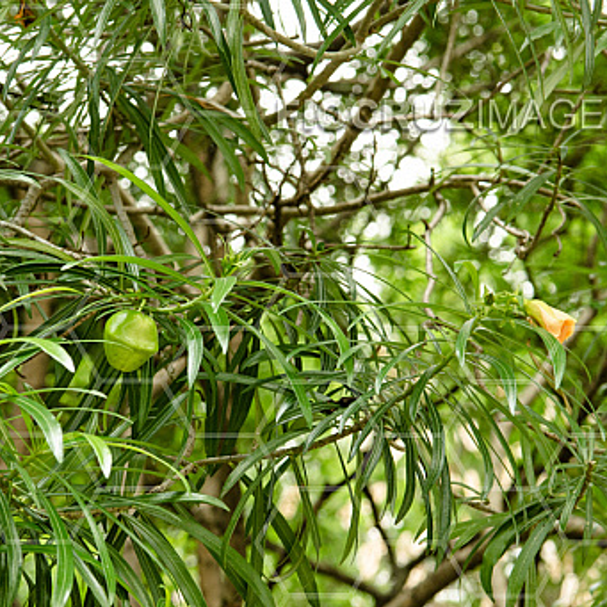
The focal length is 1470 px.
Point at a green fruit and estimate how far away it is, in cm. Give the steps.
Position in the image: (130, 340)
Endpoints: (120, 371), (139, 312)
Span in the image = √((139 − 120)² + (371 − 312)²) = 62 px
Physical span ≈ 3.5 cm
Depth = focal length × physical span ÷ span in the image = 1470 × 3.5 ÷ 62 = 83.0 cm
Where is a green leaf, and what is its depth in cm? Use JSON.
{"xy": [526, 563], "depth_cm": 93.7}
